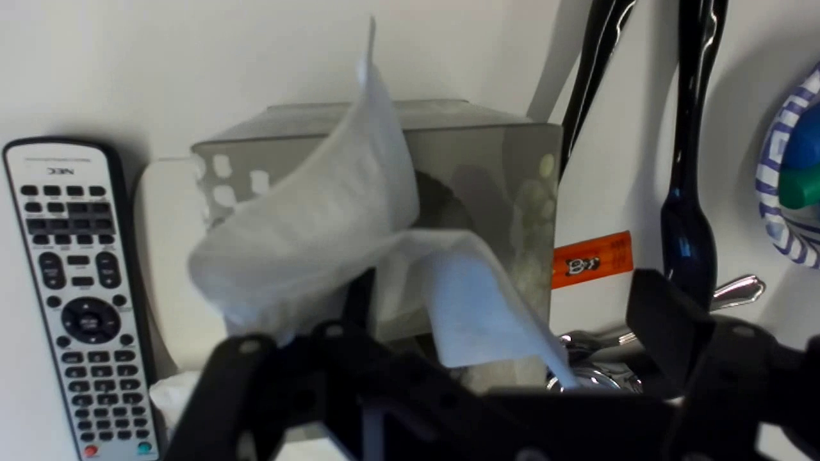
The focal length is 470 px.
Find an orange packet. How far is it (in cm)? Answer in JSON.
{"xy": [596, 258], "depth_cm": 31.2}
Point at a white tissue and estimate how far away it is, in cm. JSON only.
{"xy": [274, 263], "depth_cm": 12.1}
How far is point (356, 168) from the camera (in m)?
0.12
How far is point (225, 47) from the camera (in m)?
0.24
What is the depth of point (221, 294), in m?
0.12
